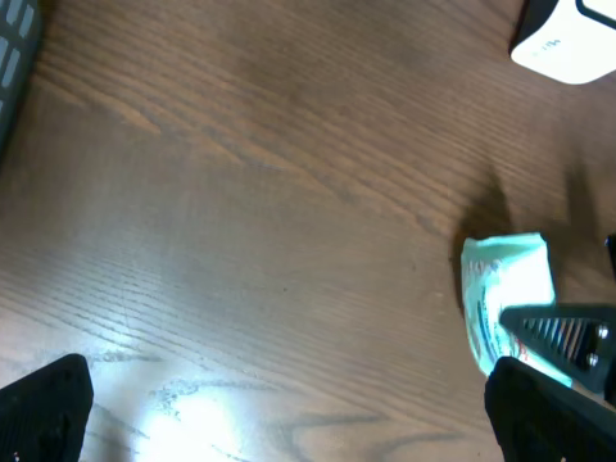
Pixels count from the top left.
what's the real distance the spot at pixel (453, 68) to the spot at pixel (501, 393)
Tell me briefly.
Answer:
distance from the spot at pixel (453, 68) to the spot at pixel (501, 393) is roughly 375mm
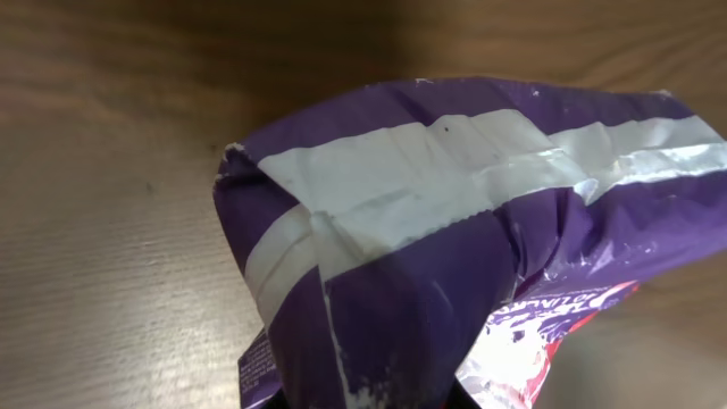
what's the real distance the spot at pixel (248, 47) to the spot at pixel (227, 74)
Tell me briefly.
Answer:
distance from the spot at pixel (248, 47) to the spot at pixel (227, 74) is roughly 19mm
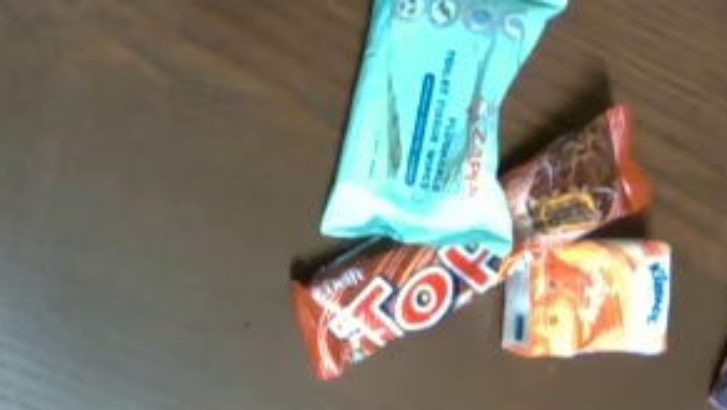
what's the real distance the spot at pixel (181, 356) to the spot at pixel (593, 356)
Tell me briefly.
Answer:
distance from the spot at pixel (181, 356) to the spot at pixel (593, 356) is roughly 208mm
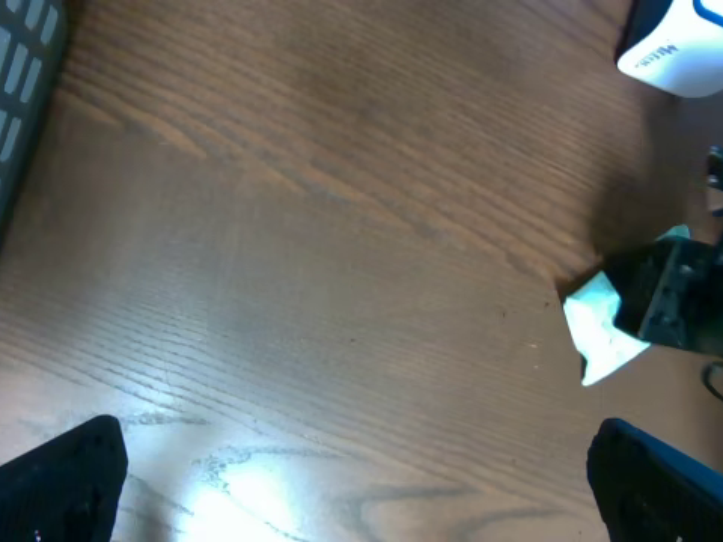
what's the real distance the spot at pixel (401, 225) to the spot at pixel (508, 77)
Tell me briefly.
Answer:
distance from the spot at pixel (401, 225) to the spot at pixel (508, 77) is roughly 147mm
